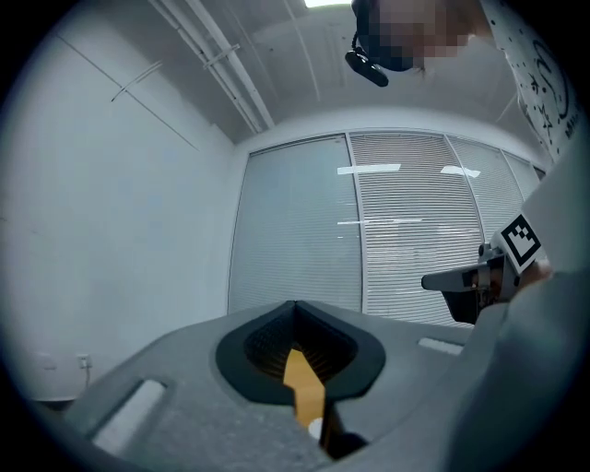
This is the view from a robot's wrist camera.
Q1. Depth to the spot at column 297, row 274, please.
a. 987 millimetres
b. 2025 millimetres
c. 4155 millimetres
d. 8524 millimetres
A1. a.

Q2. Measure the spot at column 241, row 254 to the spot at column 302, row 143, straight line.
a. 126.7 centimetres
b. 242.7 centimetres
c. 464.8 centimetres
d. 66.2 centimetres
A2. a.

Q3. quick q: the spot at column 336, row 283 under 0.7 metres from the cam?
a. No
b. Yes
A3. a.

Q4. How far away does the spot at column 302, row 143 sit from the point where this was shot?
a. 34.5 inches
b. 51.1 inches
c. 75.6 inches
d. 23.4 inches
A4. b.

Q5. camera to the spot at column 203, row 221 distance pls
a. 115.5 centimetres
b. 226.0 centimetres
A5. a.

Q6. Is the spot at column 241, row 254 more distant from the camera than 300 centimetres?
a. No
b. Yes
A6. a.

